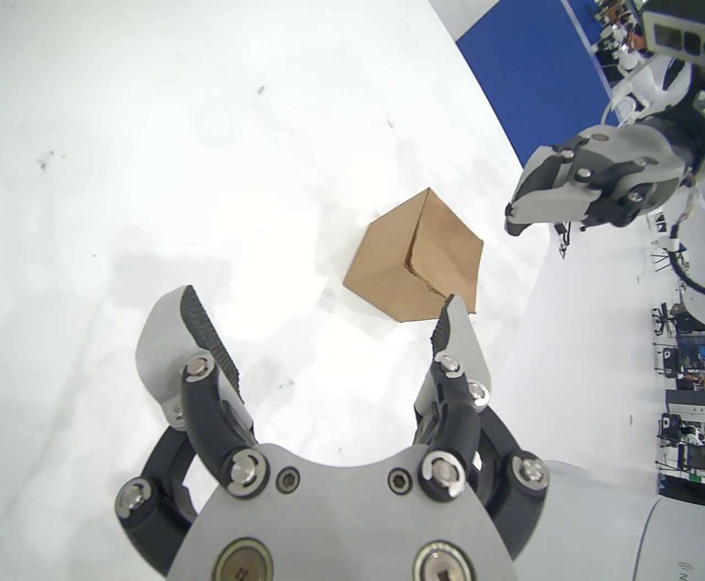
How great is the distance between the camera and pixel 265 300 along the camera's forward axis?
21.2cm

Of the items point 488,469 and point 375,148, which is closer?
point 488,469

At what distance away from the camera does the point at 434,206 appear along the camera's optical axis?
0.706 feet

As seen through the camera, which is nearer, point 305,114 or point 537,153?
point 537,153

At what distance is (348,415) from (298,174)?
0.23m

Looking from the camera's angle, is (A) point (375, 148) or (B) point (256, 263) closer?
(B) point (256, 263)

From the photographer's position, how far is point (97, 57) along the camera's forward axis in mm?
166

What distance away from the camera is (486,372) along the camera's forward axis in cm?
8.6

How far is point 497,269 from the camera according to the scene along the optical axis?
0.41m

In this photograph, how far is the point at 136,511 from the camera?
6.0cm

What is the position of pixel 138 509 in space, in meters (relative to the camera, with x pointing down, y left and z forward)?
(0.053, 0.051, 0.061)

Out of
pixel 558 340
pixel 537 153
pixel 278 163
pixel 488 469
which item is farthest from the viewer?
pixel 558 340

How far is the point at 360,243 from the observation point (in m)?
0.27

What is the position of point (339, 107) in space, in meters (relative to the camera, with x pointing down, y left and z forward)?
(-0.207, 0.004, 0.280)

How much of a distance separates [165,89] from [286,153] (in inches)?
4.00

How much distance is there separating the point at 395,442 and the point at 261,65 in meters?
0.39

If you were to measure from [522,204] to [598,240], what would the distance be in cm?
429.6

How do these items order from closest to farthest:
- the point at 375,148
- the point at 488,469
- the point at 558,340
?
the point at 488,469 < the point at 375,148 < the point at 558,340

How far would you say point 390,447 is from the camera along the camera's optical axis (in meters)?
0.26

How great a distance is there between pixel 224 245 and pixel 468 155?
1.321ft

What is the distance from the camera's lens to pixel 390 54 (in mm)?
341

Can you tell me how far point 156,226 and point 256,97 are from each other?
151 millimetres

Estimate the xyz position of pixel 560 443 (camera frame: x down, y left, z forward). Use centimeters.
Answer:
(115.7, -172.8, 197.2)
